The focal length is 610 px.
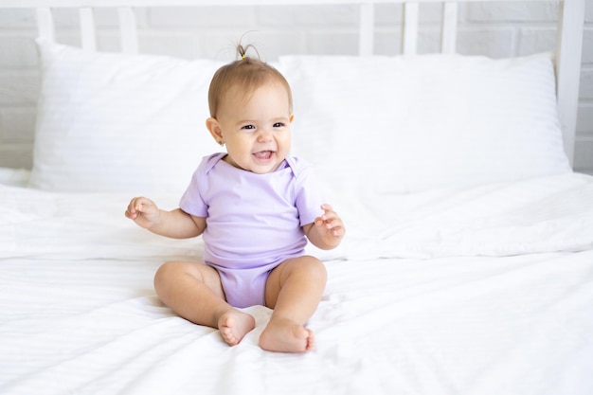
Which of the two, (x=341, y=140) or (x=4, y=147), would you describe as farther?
(x=4, y=147)

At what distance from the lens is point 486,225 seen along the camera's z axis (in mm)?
1156

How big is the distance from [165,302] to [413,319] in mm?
366

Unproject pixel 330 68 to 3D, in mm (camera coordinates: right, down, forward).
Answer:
(85, -324, 1527)

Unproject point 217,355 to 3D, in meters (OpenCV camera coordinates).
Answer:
(-0.10, 0.19, 0.74)

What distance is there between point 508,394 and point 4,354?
23.1 inches

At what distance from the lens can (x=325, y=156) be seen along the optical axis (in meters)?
1.43

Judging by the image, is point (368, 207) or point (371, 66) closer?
point (368, 207)

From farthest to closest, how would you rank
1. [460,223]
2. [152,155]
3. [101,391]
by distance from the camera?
[152,155]
[460,223]
[101,391]

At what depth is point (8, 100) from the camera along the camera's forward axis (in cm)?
189

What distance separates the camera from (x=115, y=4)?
5.27ft

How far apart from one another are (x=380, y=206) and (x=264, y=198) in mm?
392

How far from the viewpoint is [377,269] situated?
104 cm

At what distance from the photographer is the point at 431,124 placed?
1437 mm

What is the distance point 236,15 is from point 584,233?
1191 millimetres

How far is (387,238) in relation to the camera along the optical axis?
1.12 meters

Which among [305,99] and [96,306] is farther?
[305,99]

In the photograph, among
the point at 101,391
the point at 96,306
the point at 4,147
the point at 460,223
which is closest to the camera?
the point at 101,391

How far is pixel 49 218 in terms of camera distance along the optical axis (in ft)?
3.87

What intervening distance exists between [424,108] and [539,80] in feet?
1.07

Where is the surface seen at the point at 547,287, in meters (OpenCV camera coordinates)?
(0.38, 0.14, 0.93)

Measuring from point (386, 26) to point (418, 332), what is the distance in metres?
1.27

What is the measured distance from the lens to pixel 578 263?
3.30ft
